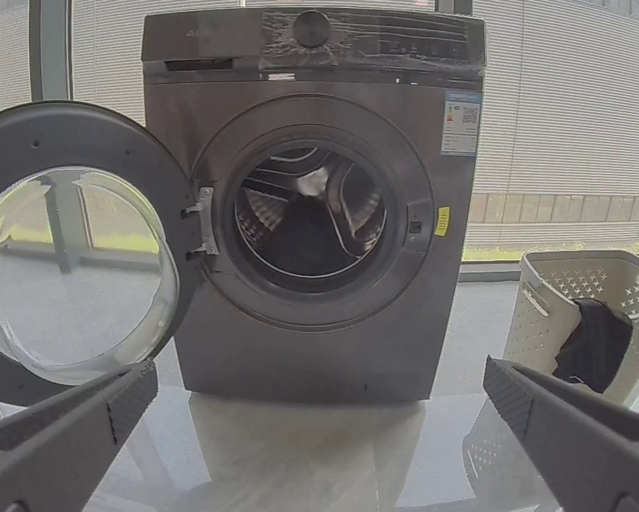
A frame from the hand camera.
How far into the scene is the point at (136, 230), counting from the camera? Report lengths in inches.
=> 17.5 inches
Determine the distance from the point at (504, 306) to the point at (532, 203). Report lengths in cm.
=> 42.4 centimetres
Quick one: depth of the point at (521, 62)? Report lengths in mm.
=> 992 millimetres
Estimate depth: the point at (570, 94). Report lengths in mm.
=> 1035 millimetres
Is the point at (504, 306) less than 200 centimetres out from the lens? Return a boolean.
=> True
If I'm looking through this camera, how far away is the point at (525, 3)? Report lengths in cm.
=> 89.6 centimetres
